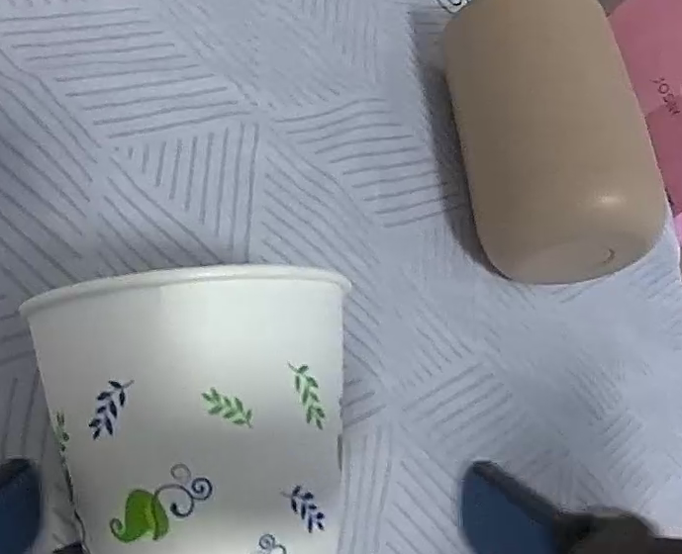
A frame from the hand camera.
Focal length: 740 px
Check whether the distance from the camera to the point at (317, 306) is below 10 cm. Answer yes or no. no
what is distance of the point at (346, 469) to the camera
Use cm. Roughly 21.5 cm.
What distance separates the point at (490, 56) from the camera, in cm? Roughly 26.9 cm from the viewpoint.
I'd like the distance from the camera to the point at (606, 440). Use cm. I'd estimate 29.9 cm.
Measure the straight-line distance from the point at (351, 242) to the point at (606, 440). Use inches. Looks like 5.8 in.
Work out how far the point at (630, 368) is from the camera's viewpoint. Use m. Maybe 0.329 m.
